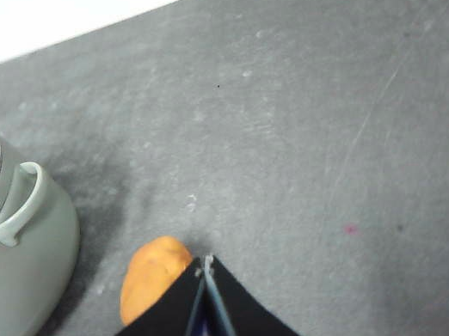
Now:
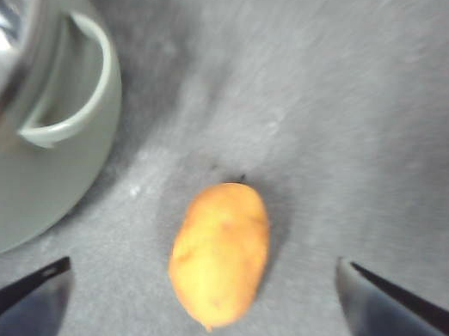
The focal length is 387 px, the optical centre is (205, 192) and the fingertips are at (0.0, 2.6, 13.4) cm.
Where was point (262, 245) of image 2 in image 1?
[181, 265]
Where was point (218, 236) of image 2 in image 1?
[145, 269]
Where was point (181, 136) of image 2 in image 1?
[129, 239]
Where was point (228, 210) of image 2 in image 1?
[152, 251]
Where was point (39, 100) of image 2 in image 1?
[0, 211]
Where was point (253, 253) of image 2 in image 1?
[174, 272]
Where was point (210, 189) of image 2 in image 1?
[142, 249]
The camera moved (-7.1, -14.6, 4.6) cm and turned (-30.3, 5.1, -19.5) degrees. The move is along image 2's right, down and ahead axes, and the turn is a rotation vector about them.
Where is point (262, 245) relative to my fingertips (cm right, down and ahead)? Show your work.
Match in image 1: (181, 265)
Lens distortion: small
Corrected for the turn = (181, 265) rotated by (30.3, -5.1, 19.5) degrees = (156, 38)
Disparity in y = 38 - 245 = -207 px
Pixels from centre = 38 - 192 = -154 px
Depth = (focal length * move down - pixels from centre * move ahead) / disparity = (387 * (-14.6) - (-154) * 4.6) / (-207) = (-5650.2 - (-708.4)) / (-207) = -4941.8 / (-207) = 23.9 cm
Right of the camera = (x - centre x) * depth / focal length = (262 - 205) * 23.9 / 387 = 3.5 cm
Down from the camera = (y - centre y) * depth / focal length = (245 - 192) * 23.9 / 387 = 3.3 cm
Offset = (right, down, depth) - fingertips = (3.5, 3.3, 23.9) - (0.0, 2.6, 13.4) = (3.5, 0.7, 10.5) cm
Between the fingers? no
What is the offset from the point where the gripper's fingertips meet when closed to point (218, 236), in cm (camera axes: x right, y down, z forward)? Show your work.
Match in image 1: (145, 269)
Lens distortion: small
Corrected for the turn = (145, 269) rotated by (30.3, -5.1, 19.5) degrees = (118, 28)
Disparity in y = 28 - 236 = -208 px
Pixels from centre = 28 - 192 = -164 px
Depth = (focal length * move down - pixels from centre * move ahead) / disparity = (387 * (-14.6) - (-164) * 4.6) / (-208) = (-5650.2 - (-754.4)) / (-208) = -4895.8 / (-208) = 23.5 cm
Right of the camera = (x - centre x) * depth / focal length = (218 - 205) * 23.5 / 387 = 0.8 cm
Down from the camera = (y - centre y) * depth / focal length = (236 - 192) * 23.5 / 387 = 2.7 cm
Offset = (right, down, depth) - fingertips = (0.8, 2.7, 23.5) - (0.0, 2.6, 13.4) = (0.8, 0.1, 10.1) cm
Between the fingers? no
